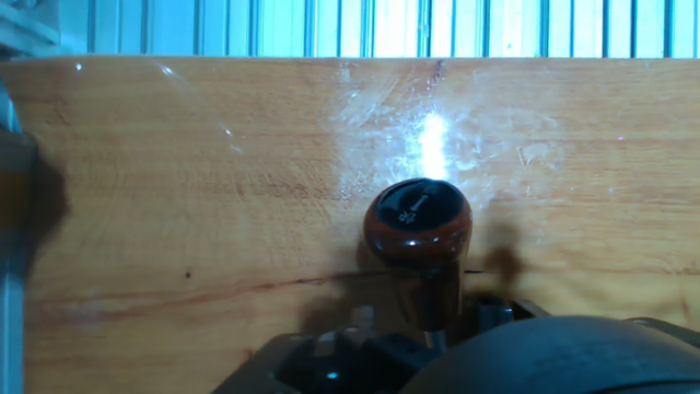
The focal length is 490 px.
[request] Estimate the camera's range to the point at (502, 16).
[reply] 0.390 metres
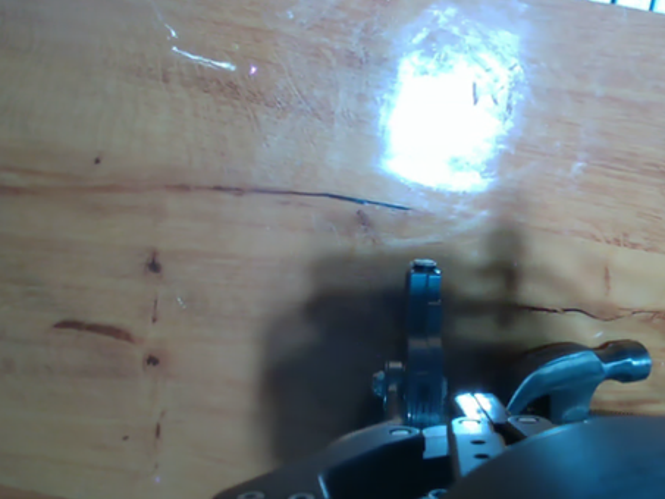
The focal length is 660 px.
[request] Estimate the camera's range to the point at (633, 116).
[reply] 0.465 metres
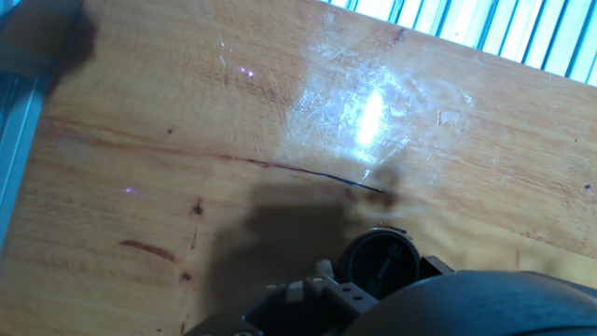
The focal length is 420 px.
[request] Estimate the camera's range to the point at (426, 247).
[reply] 0.439 metres
